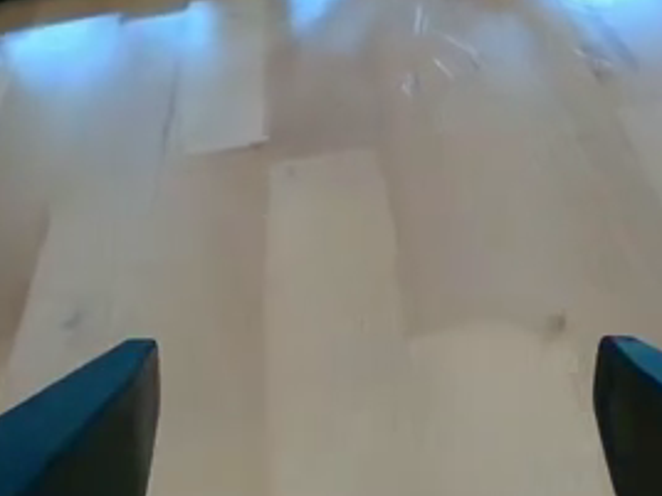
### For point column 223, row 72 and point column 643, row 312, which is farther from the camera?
Point column 223, row 72

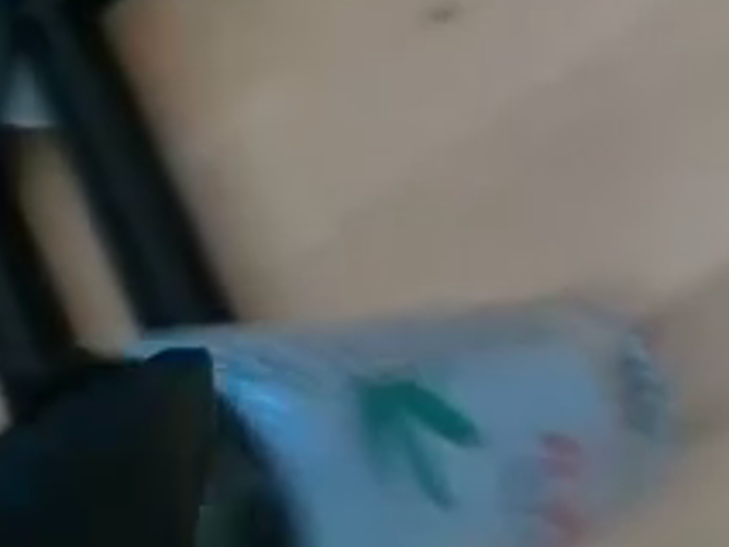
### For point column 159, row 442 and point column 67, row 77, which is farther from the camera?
Point column 67, row 77

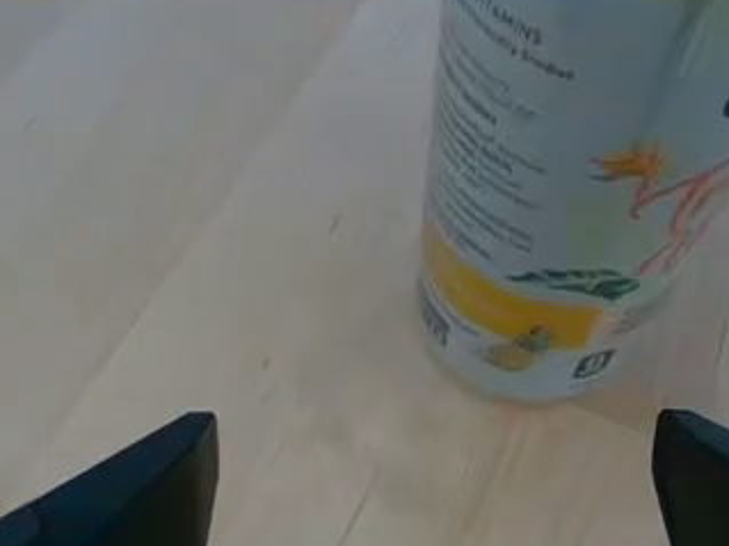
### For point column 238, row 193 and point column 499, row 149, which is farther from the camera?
Point column 238, row 193

